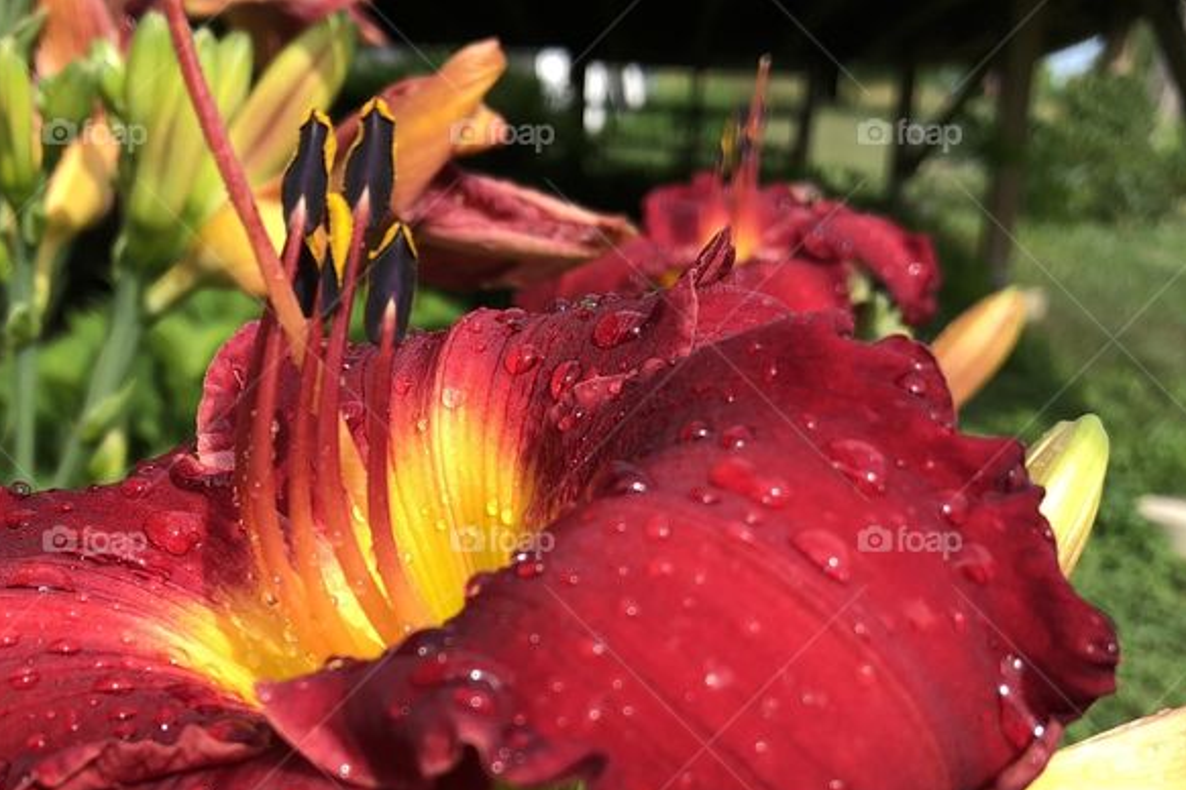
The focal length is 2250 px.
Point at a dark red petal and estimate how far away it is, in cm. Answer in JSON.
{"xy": [757, 644], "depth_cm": 19.6}
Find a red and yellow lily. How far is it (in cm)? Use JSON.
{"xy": [392, 701], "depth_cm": 20.0}
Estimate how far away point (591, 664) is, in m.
0.195
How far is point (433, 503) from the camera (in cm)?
25.0
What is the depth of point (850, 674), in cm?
19.4
